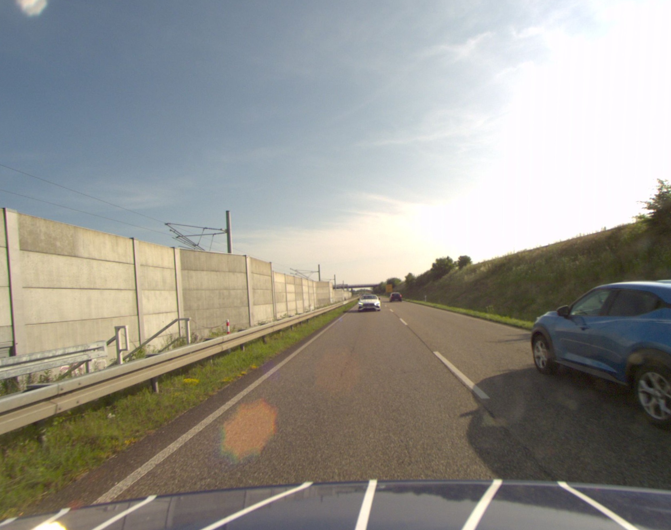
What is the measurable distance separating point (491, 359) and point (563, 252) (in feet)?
68.6

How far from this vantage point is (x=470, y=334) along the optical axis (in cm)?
1304

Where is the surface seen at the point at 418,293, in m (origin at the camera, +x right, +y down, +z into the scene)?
(18.02, 6.14, 76.12)

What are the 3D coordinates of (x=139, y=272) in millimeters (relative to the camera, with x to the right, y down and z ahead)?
(-7653, 389, 15682)

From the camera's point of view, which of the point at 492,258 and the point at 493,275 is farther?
the point at 492,258

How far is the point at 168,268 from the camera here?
58.3 feet

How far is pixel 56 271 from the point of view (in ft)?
38.9

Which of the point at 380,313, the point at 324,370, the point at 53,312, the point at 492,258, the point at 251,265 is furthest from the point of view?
the point at 492,258

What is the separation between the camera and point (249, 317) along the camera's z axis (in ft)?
74.0

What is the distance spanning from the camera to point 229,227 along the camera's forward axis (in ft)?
85.9

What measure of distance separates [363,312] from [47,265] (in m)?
20.7

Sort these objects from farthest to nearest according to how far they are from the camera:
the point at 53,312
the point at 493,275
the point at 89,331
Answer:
the point at 493,275 → the point at 89,331 → the point at 53,312

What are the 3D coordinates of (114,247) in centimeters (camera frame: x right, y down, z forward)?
(-788, -57, 1443)

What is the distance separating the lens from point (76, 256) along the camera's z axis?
500 inches

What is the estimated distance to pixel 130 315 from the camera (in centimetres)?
1485

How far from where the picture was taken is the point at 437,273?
67203 millimetres

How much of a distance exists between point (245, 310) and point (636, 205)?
21.0 metres

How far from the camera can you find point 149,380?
5.50 meters

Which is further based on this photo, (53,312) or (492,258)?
(492,258)

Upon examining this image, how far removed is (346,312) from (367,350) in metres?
20.6

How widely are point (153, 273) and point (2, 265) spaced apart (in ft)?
20.8

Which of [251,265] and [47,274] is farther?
[251,265]

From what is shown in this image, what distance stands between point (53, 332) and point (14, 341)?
1.23 metres
